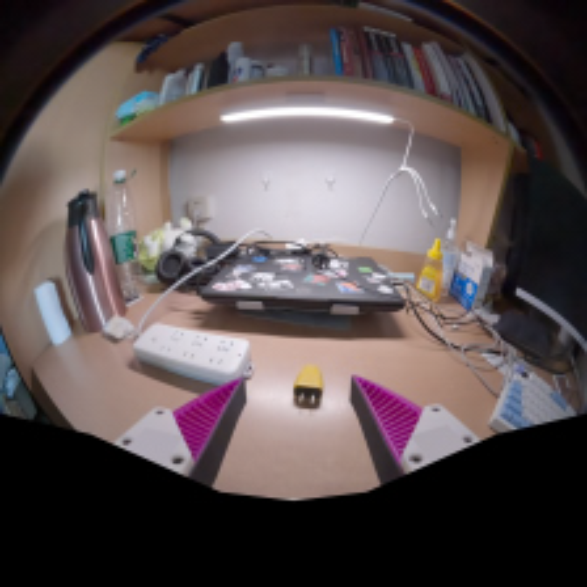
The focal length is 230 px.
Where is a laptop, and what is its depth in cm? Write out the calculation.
Position in the image: (276, 279)
Edges: (216, 277), (392, 287)
Size in pixels = √((392 − 216)² + (287 − 277)²) = 176 px
Actual size ≈ 33.7 cm
Distance from the camera = focal length × actual size ÷ size in pixels = 230 × 33.7 ÷ 176 = 44.0 cm
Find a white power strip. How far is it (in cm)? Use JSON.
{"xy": [205, 357], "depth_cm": 27.1}
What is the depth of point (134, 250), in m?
0.445
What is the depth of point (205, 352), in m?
0.280
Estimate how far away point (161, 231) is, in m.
0.562
